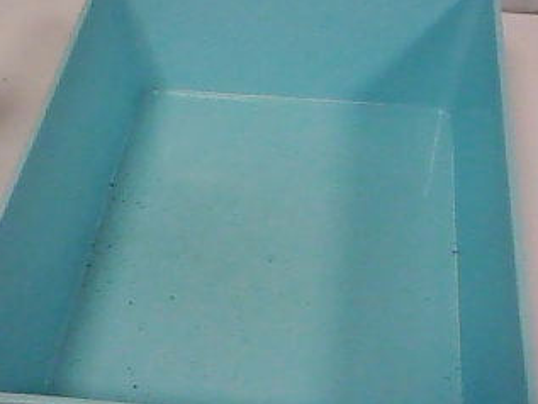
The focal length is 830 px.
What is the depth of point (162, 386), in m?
0.437
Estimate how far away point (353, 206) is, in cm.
52.1
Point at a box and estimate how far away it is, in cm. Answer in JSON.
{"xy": [243, 282], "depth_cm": 48.1}
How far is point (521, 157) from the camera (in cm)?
54.4
